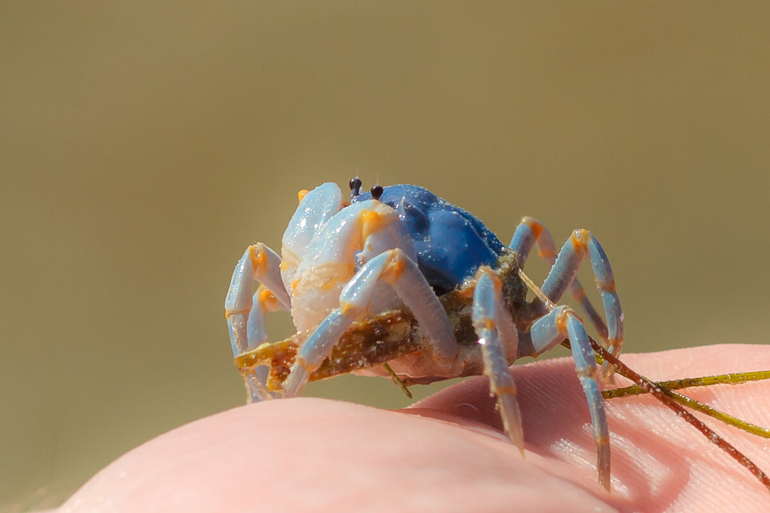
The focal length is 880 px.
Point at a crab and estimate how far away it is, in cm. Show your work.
Location: (416, 300)
Edge pixels: (231, 281), (622, 321)
Size in the image = sqrt((622 - 231)**2 + (321 - 281)**2) = 393 px
Real size ~ 2.3 cm
Depth = focal length * real size / size in the image = 880 * 2.3 / 393 = 5.2 cm
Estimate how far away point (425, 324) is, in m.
0.050
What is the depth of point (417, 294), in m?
0.049
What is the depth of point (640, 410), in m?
0.055
